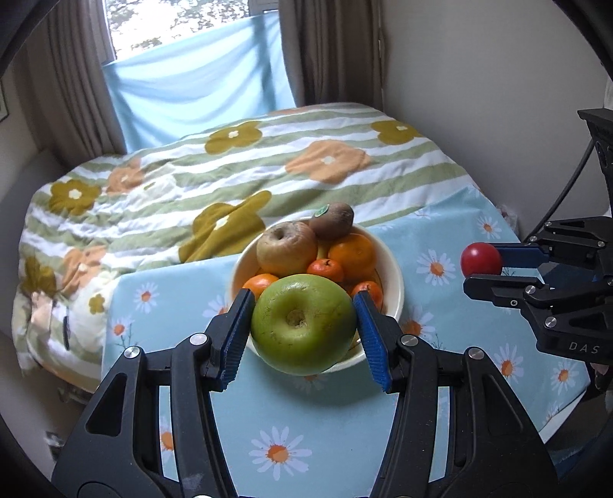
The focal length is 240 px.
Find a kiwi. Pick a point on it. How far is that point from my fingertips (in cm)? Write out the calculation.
Where the fingertips would meet: pixel (304, 295), depth ~ 13.1 cm
Kiwi: pixel (330, 222), depth ~ 26.6 cm
Forward = object depth - fingertip depth = 26.6 - 13.1 = 13.5 cm
Right of the fingertips ~ 2.9 cm
Down from the fingertips ~ -4.8 cm
Distance = sqrt(forward**2 + right**2 + down**2) = sqrt(13.5**2 + 2.9**2 + (-4.8)**2) = 14.6 cm
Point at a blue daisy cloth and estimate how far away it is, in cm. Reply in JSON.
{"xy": [311, 436], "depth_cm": 17.3}
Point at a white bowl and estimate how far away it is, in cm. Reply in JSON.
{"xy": [248, 267], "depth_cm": 28.8}
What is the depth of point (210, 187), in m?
0.75
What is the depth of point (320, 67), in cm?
110.2
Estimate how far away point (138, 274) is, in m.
0.32
